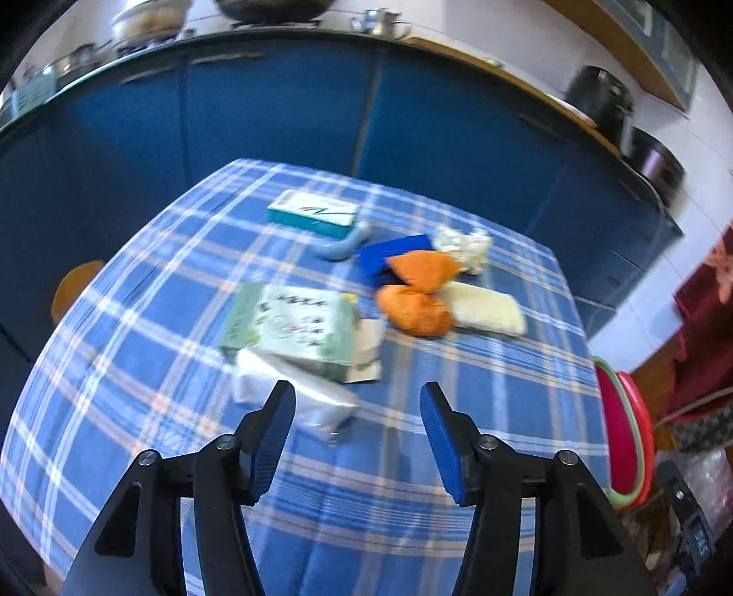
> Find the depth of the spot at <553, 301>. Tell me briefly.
30.3 centimeters from the camera.
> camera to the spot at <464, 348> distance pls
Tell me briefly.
Somewhere near 23.0 centimeters.
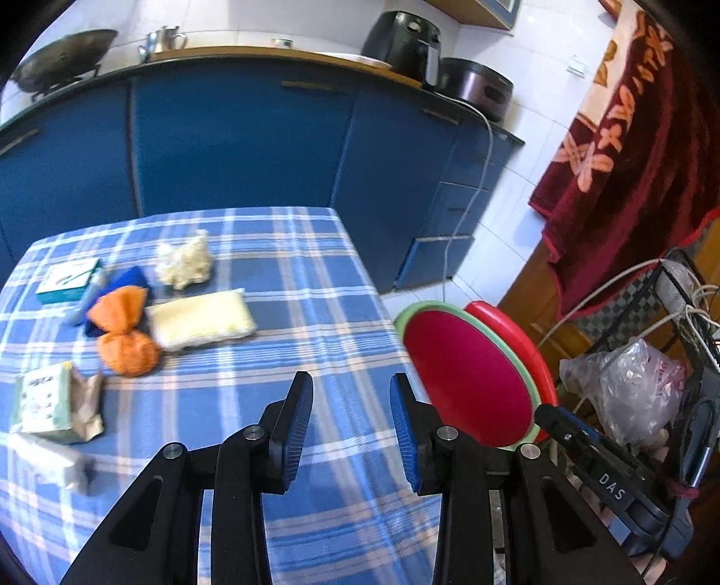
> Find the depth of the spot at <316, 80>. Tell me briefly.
42.2 centimeters from the camera.
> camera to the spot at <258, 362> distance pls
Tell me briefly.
Somewhere near 21.0 centimeters.
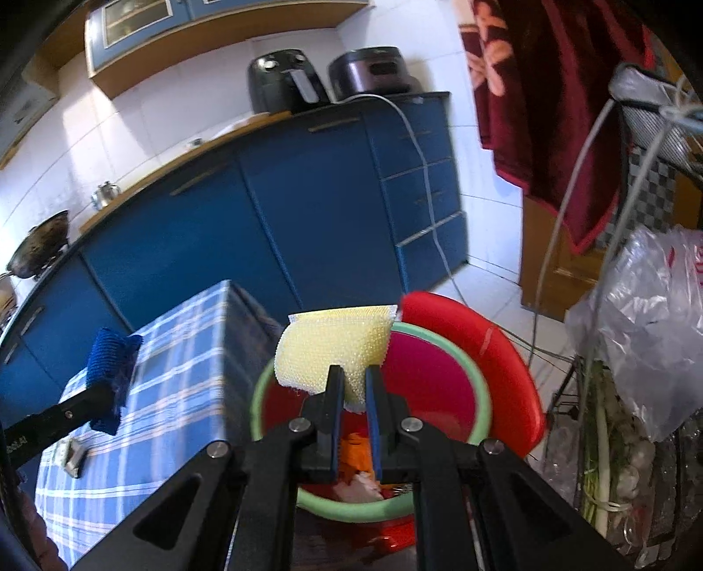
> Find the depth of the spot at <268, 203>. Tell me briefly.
63.3 centimeters from the camera.
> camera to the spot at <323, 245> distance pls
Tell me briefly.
Somewhere near 77.3 centimeters.
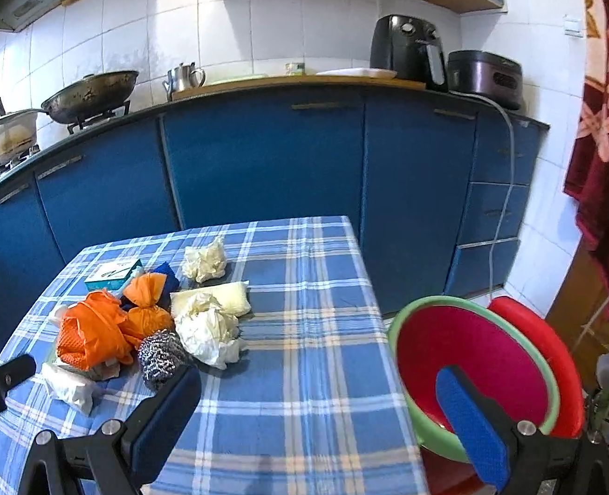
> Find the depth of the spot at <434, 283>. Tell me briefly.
97.9 centimeters from the camera.
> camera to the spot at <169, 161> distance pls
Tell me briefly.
Somewhere near 57.9 centimeters.
